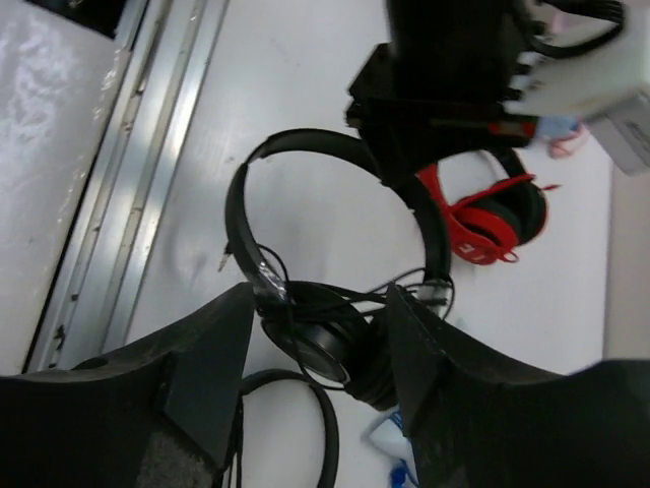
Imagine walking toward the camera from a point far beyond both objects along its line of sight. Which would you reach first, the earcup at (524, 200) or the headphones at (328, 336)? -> the earcup
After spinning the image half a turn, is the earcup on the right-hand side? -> no
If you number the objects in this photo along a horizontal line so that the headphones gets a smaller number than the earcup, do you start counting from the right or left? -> left
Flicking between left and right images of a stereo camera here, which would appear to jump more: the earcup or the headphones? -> the headphones
